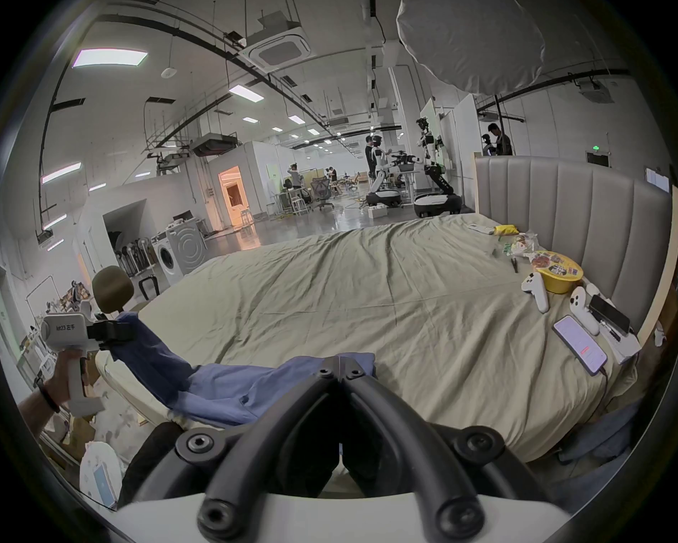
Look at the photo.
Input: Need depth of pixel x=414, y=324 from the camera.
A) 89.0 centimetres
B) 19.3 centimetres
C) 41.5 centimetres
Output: C
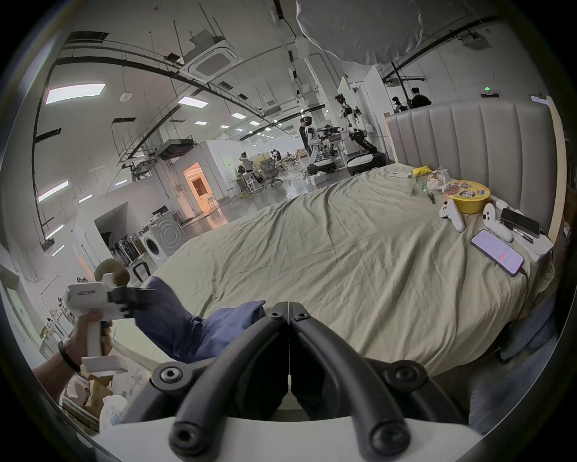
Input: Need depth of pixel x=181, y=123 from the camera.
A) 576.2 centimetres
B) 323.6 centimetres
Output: A
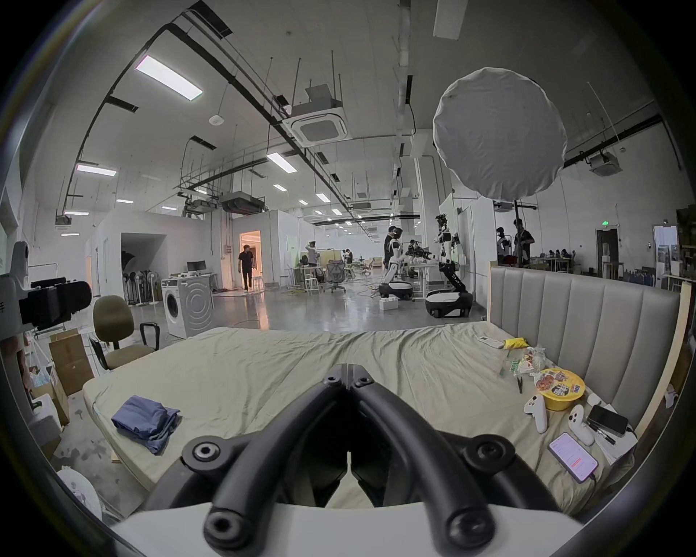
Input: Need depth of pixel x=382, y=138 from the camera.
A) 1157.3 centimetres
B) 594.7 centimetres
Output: B
